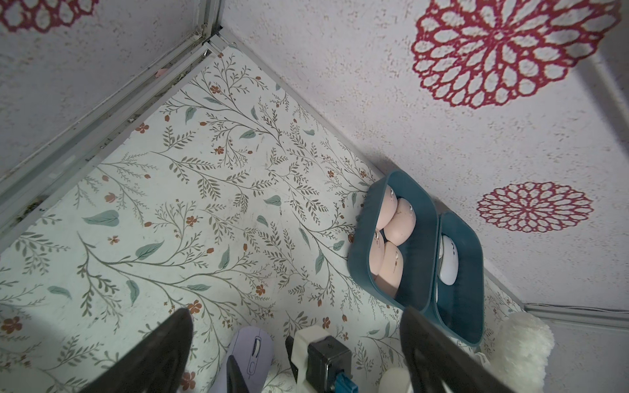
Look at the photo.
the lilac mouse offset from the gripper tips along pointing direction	4.0 in
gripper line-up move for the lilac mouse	left 2.4 in, then down 7.7 in
